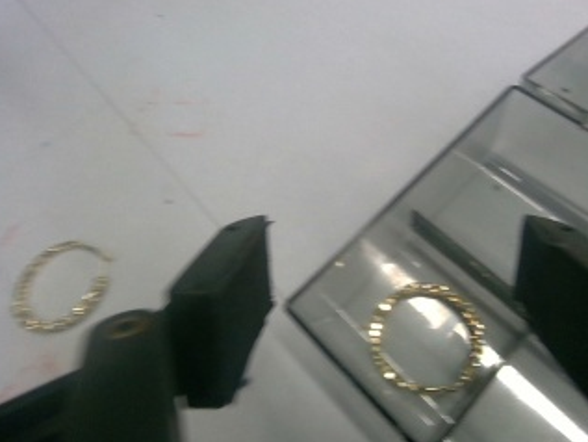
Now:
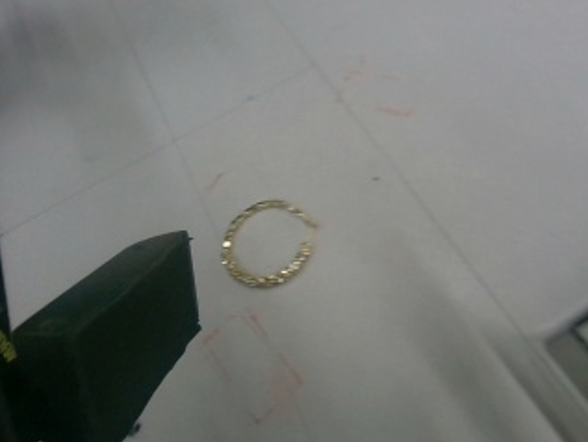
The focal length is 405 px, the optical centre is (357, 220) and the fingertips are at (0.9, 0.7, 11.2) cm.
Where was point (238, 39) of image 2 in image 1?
[31, 87]
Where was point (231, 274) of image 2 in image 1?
[25, 325]
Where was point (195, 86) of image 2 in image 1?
out of view
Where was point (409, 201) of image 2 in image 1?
[199, 217]
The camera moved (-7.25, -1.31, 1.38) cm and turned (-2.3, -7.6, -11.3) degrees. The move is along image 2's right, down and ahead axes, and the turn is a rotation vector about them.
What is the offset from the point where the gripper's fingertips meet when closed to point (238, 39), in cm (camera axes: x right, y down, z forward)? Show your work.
Same point in image 1: (31, 87)
Lens distortion: small
With the camera's turn undone = (31, 87) rotated by (2.3, 7.6, 11.3) degrees = (137, 29)
Disparity in x = 137 - 238 = -101 px
Pixels from centre = 137 - 357 = -220 px
Depth = (focal length * move right - pixels from centre * move ahead) / disparity = (405 * (-7.25) - (-220) * 1.38) / (-101) = (-2936.25 - (-303.6)) / (-101) = -2632.65 / (-101) = 26.1 cm
Right of the camera = (x - centre x) * depth / focal length = (238 - 357) * 26.1 / 405 = -7.7 cm
Down from the camera = (y - centre y) * depth / focal length = (39 - 220) * 26.1 / 405 = -11.7 cm
Offset = (right, down, depth) - fingertips = (-7.7, -11.7, 26.1) - (0.9, 0.7, 11.2) = (-8.6, -12.4, 14.9) cm
Between the fingers? no
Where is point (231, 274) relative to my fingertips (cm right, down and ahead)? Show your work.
Same point in image 1: (25, 325)
Lens distortion: small
With the camera's turn undone = (25, 325) rotated by (2.3, 7.6, 11.3) degrees = (97, 244)
Disparity in x = 97 - 231 = -134 px
Pixels from centre = 97 - 357 = -260 px
Depth = (focal length * move right - pixels from centre * move ahead) / disparity = (405 * (-7.25) - (-260) * 1.38) / (-134) = (-2936.25 - (-358.8)) / (-134) = -2577.45 / (-134) = 19.2 cm
Right of the camera = (x - centre x) * depth / focal length = (231 - 357) * 19.2 / 405 = -6.0 cm
Down from the camera = (y - centre y) * depth / focal length = (274 - 220) * 19.2 / 405 = 2.6 cm
Offset = (right, down, depth) - fingertips = (-6.0, 2.6, 19.2) - (0.9, 0.7, 11.2) = (-6.9, 1.9, 8.0) cm
Between the fingers? no
